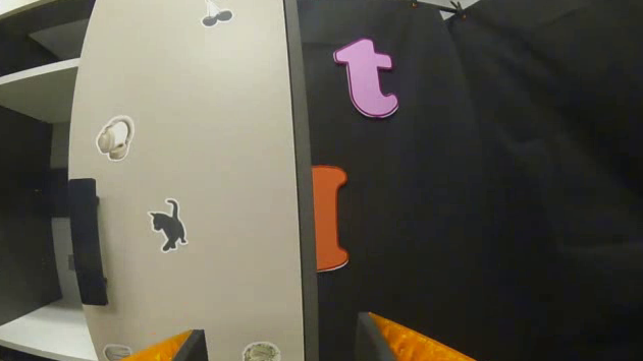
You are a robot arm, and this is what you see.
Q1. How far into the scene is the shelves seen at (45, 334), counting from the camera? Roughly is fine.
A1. Roughly 12 inches.

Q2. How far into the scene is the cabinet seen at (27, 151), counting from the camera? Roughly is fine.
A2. Roughly 17 inches.

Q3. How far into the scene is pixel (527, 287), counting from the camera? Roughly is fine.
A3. Roughly 30 inches.

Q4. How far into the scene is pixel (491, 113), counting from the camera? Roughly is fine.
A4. Roughly 35 inches.

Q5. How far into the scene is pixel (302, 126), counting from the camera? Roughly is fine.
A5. Roughly 13 inches.

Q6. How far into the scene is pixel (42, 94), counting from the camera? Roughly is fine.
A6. Roughly 14 inches.

